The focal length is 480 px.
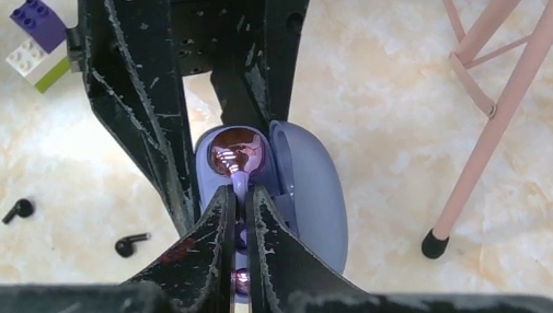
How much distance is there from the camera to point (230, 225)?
111mm

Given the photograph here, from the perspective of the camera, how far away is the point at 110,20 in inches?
6.00

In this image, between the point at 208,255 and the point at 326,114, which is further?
the point at 326,114

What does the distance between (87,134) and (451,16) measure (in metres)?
0.375

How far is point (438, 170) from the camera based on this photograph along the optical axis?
0.466 metres

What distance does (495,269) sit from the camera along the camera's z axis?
1.440 ft

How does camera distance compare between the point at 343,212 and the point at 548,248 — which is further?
the point at 548,248

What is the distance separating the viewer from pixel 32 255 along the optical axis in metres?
0.434

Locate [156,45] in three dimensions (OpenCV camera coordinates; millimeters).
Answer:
(-38, -35, 148)

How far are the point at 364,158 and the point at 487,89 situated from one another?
0.500ft

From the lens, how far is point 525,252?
44.4cm

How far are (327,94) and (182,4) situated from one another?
32.6 centimetres

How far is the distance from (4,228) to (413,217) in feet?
1.268

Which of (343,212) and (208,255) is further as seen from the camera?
(343,212)

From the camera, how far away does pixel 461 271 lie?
43.7 cm

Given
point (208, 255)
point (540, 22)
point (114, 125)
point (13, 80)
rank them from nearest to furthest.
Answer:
point (208, 255) < point (114, 125) < point (540, 22) < point (13, 80)

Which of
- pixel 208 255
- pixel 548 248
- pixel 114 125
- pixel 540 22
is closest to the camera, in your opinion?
pixel 208 255

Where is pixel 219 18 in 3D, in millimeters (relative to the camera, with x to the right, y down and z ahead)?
(-23, -56, 190)

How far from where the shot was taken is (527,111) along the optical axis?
0.487 meters

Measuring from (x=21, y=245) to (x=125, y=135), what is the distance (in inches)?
12.56

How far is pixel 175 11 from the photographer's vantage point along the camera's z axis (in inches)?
6.96

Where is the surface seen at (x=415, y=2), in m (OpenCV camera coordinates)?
(0.154, -0.172, 0.525)

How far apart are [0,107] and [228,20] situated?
0.394 m
